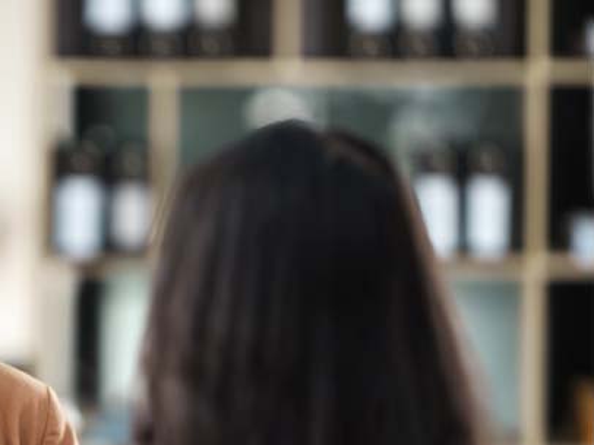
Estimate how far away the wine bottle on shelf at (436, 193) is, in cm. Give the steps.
Edges: (427, 145), (451, 256)
Actual size ~ 31.1 cm
Apparent size = sqrt((451 - 427)**2 + (256 - 145)**2) = 114 px
Focal length ~ 2580 px
Distance = focal length * actual size / apparent size = 2580 * 31.1 / 114 = 703.8 cm
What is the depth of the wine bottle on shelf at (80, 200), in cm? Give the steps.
Edges: (77, 139), (77, 261)
Actual size ~ 34.3 cm
Apparent size = 261 - 139 = 122 px
Distance = focal length * actual size / apparent size = 2580 * 34.3 / 122 = 725.4 cm
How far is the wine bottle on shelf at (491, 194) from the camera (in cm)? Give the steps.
Edges: (488, 141), (488, 260)
Actual size ~ 32.4 cm
Apparent size = 260 - 141 = 119 px
Distance = focal length * actual size / apparent size = 2580 * 32.4 / 119 = 702.5 cm
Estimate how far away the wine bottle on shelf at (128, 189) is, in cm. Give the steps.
Edges: (134, 139), (129, 253)
Actual size ~ 32.4 cm
Apparent size = sqrt((134 - 129)**2 + (253 - 139)**2) = 114 px
Distance = focal length * actual size / apparent size = 2580 * 32.4 / 114 = 733.3 cm
